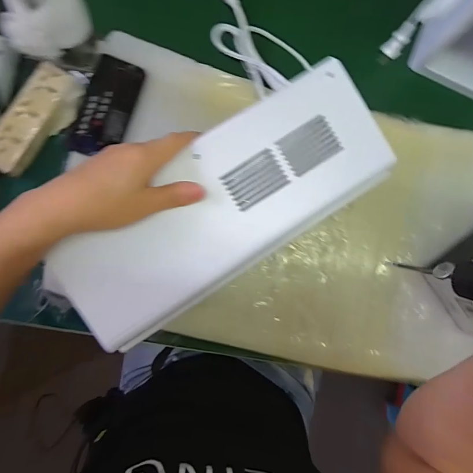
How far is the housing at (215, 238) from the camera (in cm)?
32.4
